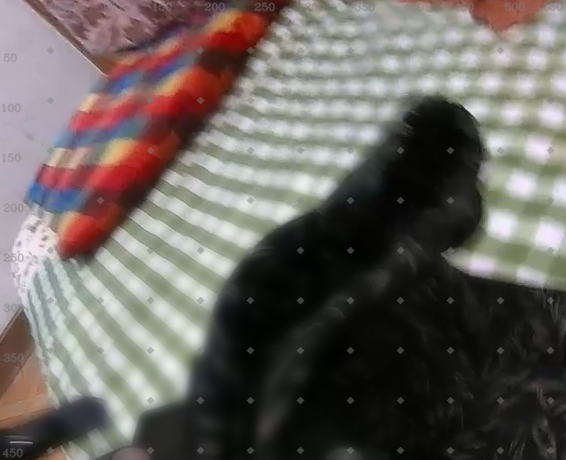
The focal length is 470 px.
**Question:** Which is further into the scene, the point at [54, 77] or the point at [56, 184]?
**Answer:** the point at [54, 77]

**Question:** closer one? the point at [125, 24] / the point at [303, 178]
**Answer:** the point at [303, 178]

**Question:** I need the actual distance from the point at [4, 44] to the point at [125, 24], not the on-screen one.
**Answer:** 106.1 cm

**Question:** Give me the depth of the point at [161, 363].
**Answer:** 32.8 cm

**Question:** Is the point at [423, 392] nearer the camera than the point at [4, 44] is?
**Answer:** yes

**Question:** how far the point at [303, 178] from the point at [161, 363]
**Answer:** 17.9 cm

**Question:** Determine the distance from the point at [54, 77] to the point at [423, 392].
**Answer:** 178.5 cm

